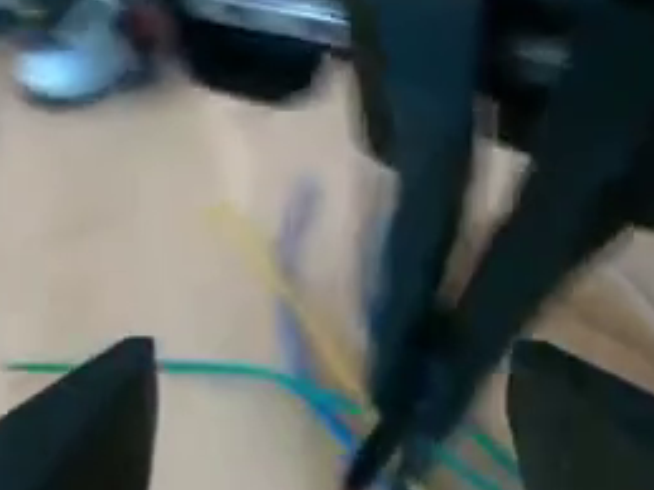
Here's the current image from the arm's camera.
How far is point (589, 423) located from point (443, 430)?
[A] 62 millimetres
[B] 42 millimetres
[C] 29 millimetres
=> [A] 62 millimetres
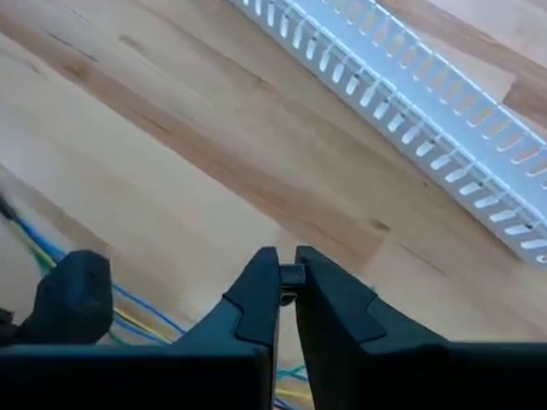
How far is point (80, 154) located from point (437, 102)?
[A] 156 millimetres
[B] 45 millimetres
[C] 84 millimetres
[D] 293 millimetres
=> [D] 293 millimetres
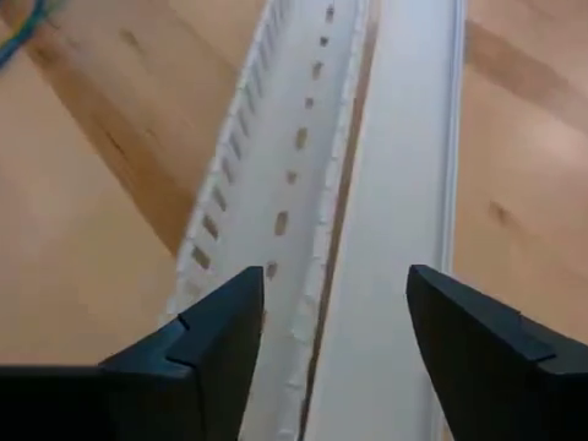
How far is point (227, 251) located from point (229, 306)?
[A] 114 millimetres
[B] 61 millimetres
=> [A] 114 millimetres
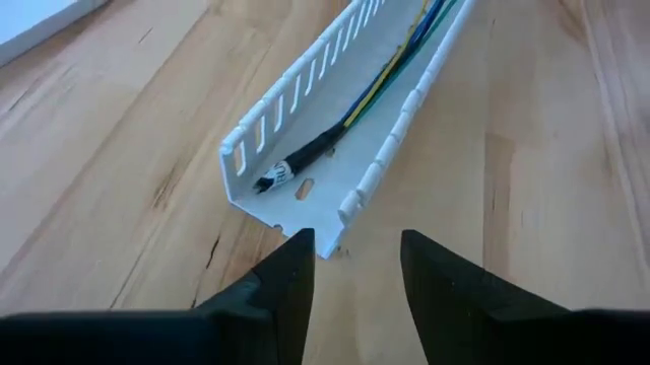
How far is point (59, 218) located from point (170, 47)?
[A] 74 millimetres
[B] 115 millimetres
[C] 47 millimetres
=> [B] 115 millimetres
